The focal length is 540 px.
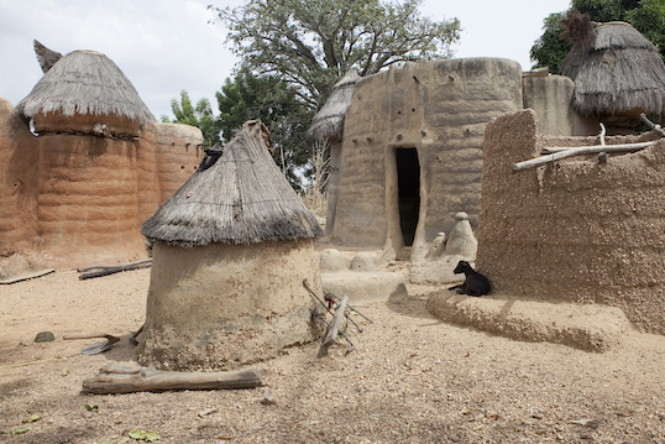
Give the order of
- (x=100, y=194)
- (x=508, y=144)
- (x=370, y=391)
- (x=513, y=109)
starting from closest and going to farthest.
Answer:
(x=370, y=391) < (x=508, y=144) < (x=513, y=109) < (x=100, y=194)

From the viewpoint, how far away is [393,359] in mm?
4236

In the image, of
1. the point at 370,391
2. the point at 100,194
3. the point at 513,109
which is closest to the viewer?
the point at 370,391

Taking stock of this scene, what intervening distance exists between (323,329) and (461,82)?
530cm

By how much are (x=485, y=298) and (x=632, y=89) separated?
22.1 ft

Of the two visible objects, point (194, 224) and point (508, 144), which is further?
point (508, 144)

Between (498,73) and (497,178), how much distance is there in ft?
12.1

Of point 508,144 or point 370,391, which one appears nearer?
point 370,391

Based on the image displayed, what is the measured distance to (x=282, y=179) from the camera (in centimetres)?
487

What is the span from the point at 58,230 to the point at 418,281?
21.8 ft

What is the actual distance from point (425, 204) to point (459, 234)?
123cm

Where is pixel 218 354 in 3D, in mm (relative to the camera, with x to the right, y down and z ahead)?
(-880, 1020, 4143)

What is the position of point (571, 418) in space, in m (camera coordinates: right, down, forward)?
(1.37, 1.12, 3.02)

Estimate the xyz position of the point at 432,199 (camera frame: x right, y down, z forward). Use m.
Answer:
(1.61, -0.36, 8.67)

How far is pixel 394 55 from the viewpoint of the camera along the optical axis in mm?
20313

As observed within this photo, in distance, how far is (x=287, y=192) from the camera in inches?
187

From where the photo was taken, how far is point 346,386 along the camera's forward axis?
3773 millimetres

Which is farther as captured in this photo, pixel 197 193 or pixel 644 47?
pixel 644 47

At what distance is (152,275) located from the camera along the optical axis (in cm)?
444

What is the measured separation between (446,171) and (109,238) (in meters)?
6.38

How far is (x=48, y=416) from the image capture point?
11.3 ft

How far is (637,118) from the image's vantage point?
996 cm

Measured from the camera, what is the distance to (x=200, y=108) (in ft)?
87.5
